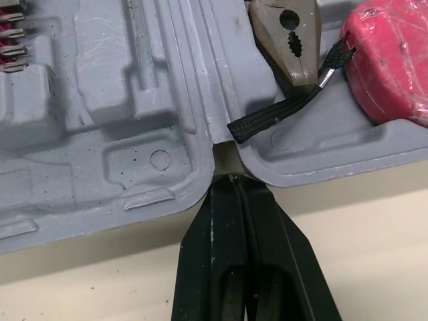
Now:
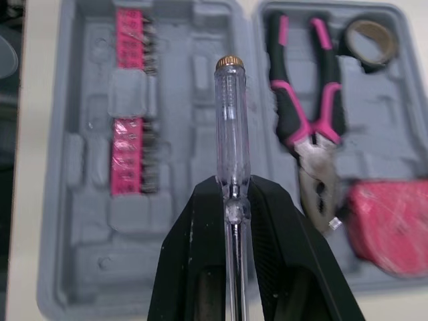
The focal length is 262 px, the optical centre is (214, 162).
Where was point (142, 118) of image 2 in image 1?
out of view
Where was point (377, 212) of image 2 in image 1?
[396, 35]
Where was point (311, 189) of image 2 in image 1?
[276, 25]
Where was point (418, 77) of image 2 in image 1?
out of view
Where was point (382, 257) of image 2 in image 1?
[420, 102]
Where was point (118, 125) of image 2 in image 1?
out of view
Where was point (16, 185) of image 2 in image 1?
out of view
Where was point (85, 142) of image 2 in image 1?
out of view
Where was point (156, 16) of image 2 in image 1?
out of view
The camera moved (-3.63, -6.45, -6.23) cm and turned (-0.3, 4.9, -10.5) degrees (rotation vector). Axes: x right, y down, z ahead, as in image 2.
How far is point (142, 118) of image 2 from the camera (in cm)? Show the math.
Match in image 1: out of view, so can't triangulate
Depth ≈ 15.8 cm
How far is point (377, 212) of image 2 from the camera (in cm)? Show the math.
Match in image 1: (396, 35)
Lens distortion: small
With the camera's turn undone = (396, 35) rotated by (0.3, -4.9, 10.5) degrees = (384, 72)
Disparity in y = 72 − 212 = -140 px
Pixels from centre = 72 − 162 = -90 px
Depth = (focal length × move down − pixels from centre × move ahead) / disparity = (262 × (-6.45) − (-90) × (-6.23)) / (-140) = (-1689.9 − 560.7) / (-140) = -2250.6 / (-140) = 16.1 cm
